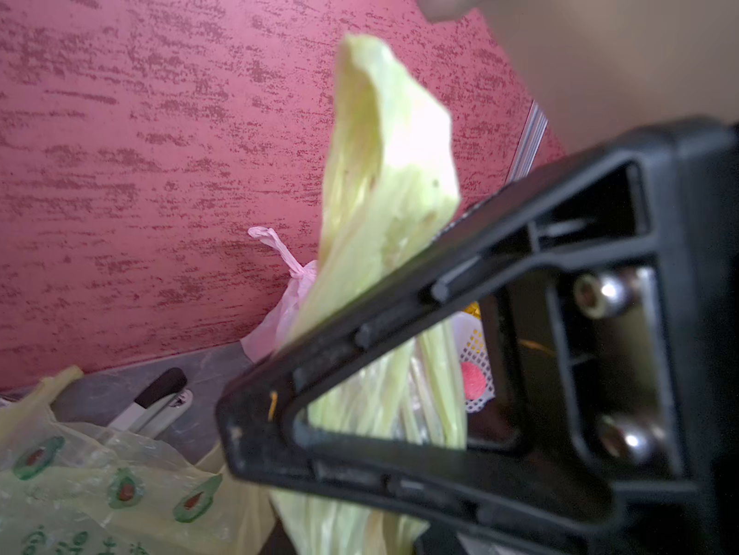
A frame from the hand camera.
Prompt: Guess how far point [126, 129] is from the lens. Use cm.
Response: 38.4 centimetres.

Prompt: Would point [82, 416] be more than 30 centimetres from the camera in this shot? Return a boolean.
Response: True

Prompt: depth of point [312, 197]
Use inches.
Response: 21.9 inches.

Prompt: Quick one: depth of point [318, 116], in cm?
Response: 49.2 centimetres.

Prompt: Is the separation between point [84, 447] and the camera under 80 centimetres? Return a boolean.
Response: True

